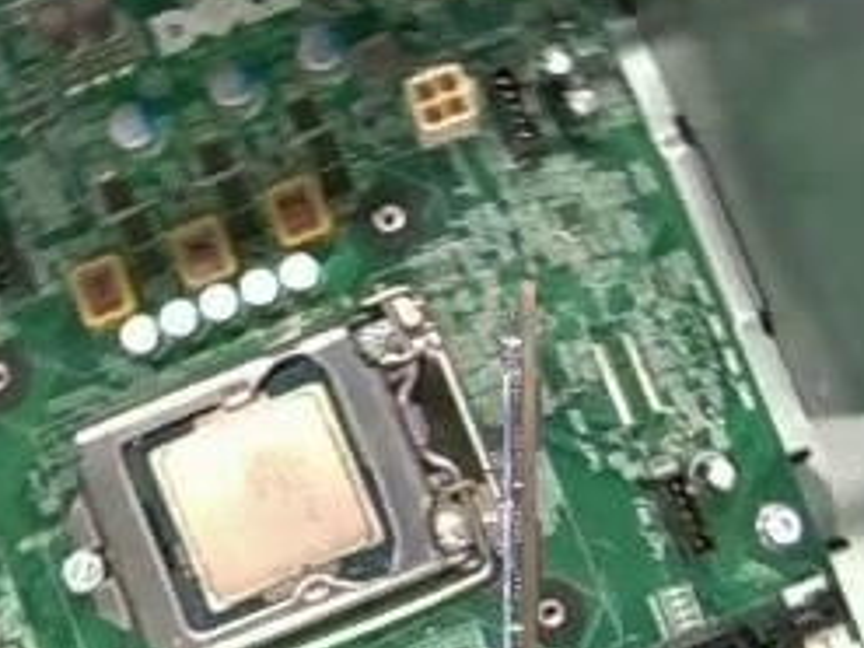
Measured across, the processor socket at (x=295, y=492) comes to 5 centimeters.
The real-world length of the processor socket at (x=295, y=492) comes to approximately 7 centimeters.
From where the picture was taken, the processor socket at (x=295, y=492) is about 24 centimeters away.
